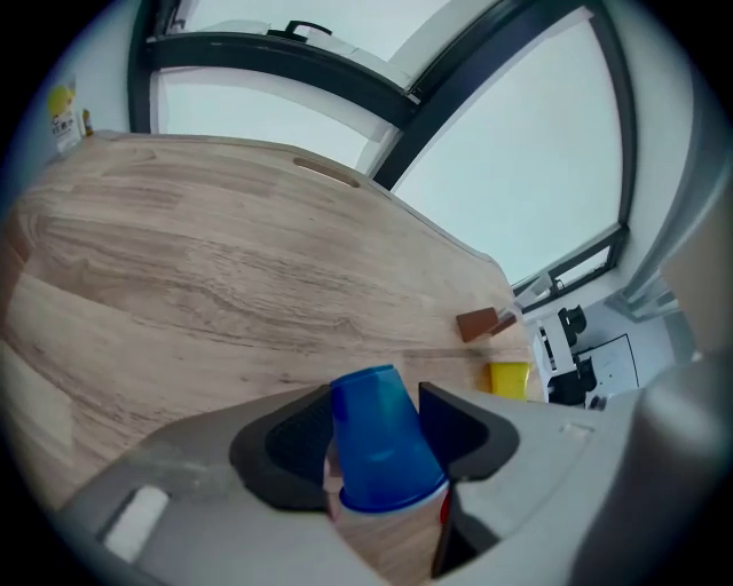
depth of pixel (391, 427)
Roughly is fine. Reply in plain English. Measured from the camera, pixel (391, 427) is 8 centimetres away.
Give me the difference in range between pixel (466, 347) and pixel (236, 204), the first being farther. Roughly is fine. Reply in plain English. Seen from the camera, pixel (466, 347) lies further off than pixel (236, 204) by about 9 centimetres.
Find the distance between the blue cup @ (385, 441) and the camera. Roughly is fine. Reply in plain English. The depth of the blue cup @ (385, 441) is 8 centimetres.
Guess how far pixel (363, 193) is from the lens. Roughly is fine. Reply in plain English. The range from the camera to pixel (363, 193) is 27 centimetres.
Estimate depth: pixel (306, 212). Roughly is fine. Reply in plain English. From the viewpoint of this photo, pixel (306, 212) is 19 centimetres away.
